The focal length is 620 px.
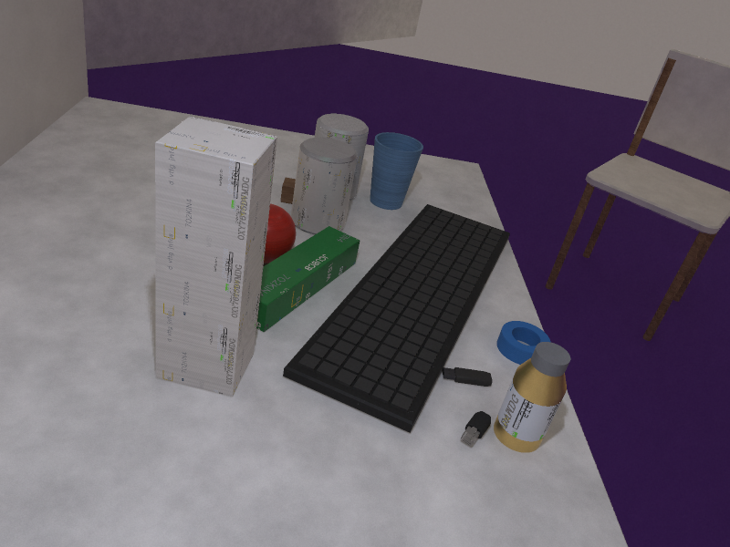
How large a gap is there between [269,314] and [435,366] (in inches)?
6.89

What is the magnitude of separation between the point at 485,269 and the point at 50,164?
60.4 centimetres

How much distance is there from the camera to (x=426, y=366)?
0.614 m

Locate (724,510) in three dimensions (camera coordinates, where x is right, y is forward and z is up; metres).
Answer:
(0.907, 1.577, -0.598)

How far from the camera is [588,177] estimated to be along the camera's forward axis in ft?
6.923

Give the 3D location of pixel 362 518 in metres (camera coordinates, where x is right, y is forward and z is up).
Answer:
(-0.002, 0.477, -0.187)

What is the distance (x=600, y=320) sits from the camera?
222.0 centimetres

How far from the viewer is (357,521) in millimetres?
474

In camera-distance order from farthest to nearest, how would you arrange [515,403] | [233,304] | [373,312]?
[373,312] > [515,403] > [233,304]

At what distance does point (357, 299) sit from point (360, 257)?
11.9cm

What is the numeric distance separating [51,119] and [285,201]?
399 millimetres

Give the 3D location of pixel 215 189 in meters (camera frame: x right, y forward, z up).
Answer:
(-0.108, 0.450, 0.061)

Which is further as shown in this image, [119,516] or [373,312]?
[373,312]

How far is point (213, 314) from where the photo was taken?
0.510 m

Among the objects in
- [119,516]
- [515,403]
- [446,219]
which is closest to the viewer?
[119,516]

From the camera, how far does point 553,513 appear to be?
0.513 meters

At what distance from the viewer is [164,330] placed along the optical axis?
0.528m

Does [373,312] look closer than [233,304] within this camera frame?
No

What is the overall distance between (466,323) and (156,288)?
0.358 metres

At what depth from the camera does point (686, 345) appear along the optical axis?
86.07 inches

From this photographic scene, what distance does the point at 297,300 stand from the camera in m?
0.675

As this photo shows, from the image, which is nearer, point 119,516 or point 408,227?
point 119,516

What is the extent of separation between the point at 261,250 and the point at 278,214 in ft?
0.634
